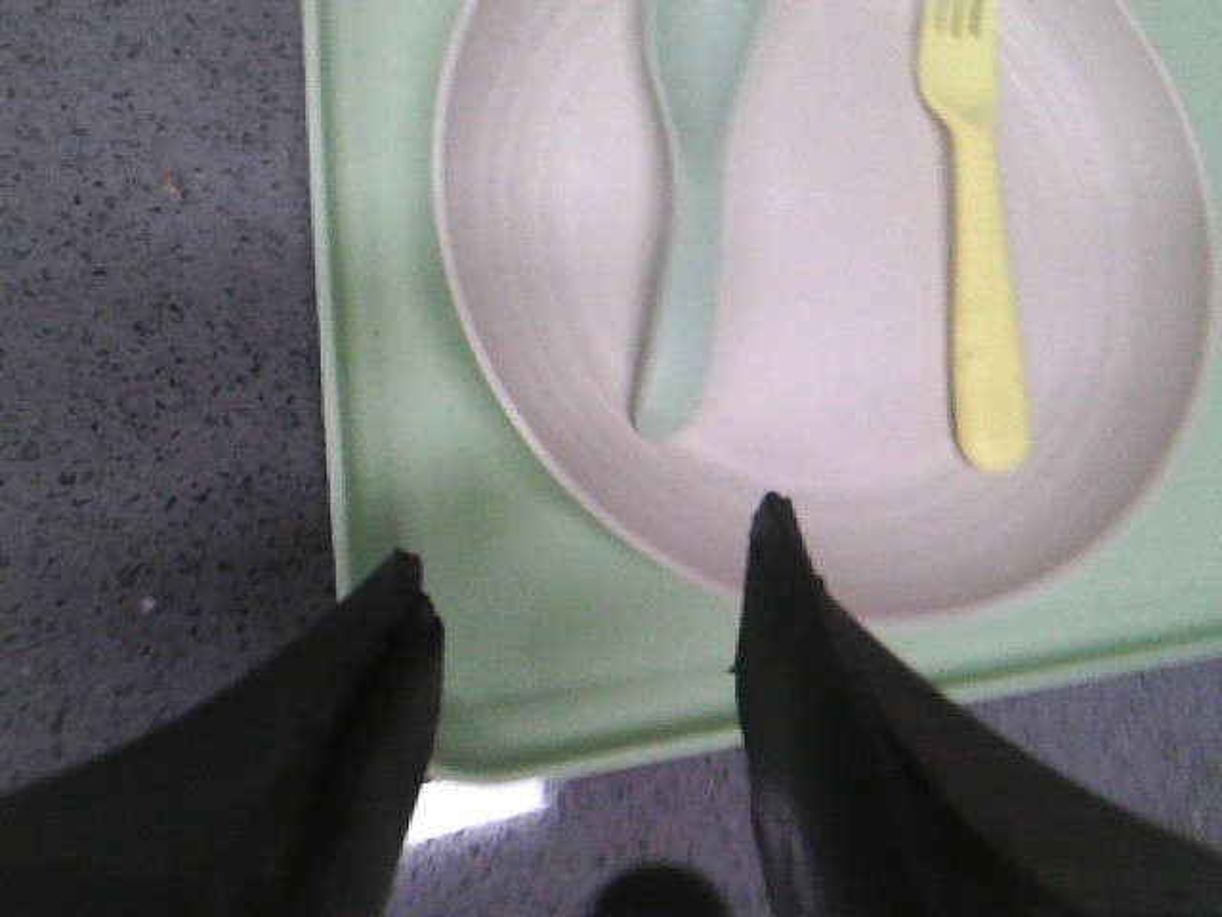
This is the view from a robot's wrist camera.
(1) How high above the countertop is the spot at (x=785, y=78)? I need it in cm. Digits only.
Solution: 0.0
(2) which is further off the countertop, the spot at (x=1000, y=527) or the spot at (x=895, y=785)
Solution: spot at (x=895, y=785)
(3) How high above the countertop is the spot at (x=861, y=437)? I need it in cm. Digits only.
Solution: 0.0
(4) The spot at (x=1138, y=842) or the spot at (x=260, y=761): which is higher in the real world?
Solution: spot at (x=1138, y=842)
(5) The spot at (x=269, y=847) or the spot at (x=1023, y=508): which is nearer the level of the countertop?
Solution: spot at (x=1023, y=508)
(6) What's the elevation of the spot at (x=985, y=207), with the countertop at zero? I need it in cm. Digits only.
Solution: 1.5
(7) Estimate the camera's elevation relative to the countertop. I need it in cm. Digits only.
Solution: 23.4
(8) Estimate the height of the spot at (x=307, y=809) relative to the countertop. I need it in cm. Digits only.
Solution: 15.0
